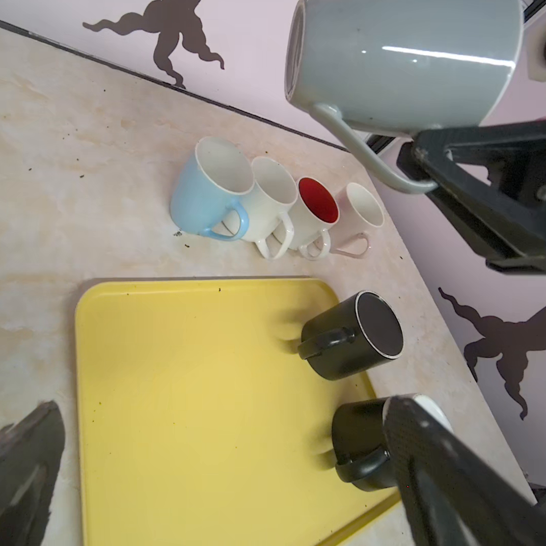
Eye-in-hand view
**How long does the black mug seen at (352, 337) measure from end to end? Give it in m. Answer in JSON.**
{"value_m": 0.119}

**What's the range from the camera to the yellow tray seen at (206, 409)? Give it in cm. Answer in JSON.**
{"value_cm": 34.7}

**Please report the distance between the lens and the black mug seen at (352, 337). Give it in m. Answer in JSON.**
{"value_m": 0.391}

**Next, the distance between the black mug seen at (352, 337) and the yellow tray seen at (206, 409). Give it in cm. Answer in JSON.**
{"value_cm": 18.0}

